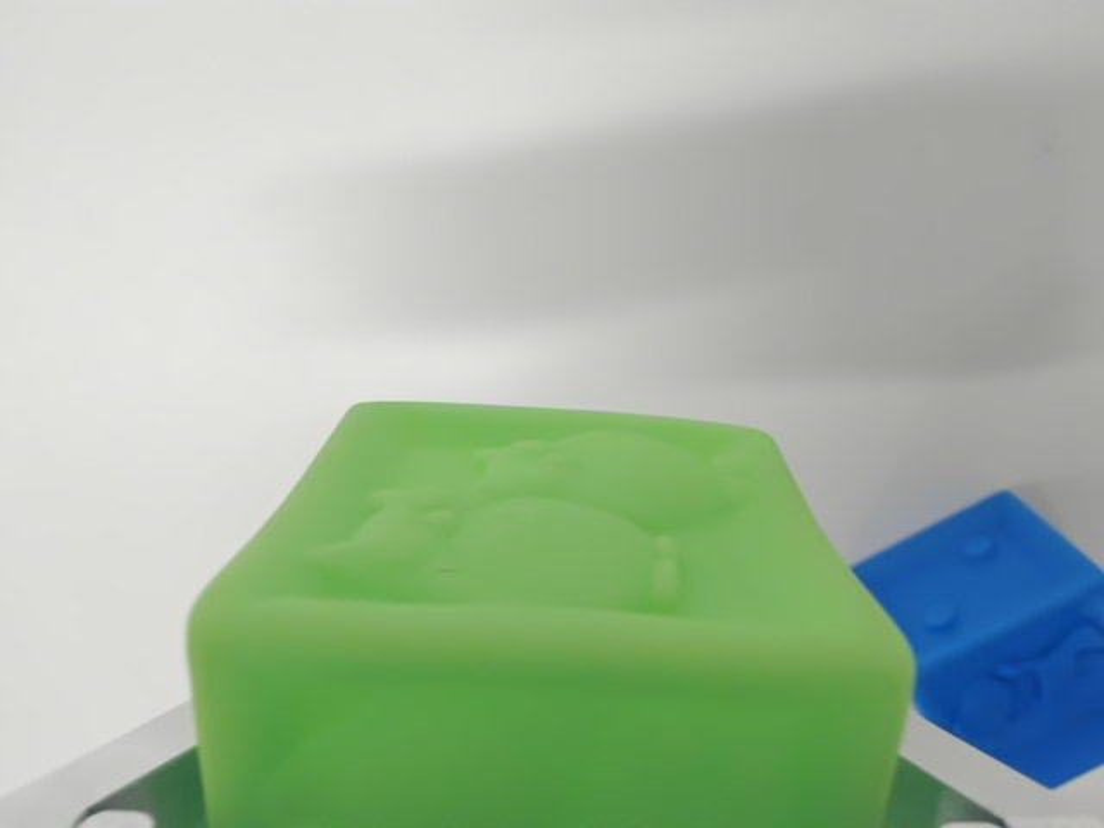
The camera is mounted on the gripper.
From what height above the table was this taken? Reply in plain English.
The camera is 24cm above the table.
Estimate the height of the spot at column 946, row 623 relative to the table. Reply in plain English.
Measured up from the table, the spot at column 946, row 623 is at 4cm.
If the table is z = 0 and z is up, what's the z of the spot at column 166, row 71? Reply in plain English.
The spot at column 166, row 71 is 0cm above the table.
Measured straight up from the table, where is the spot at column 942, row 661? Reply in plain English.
Measured up from the table, the spot at column 942, row 661 is at 5cm.
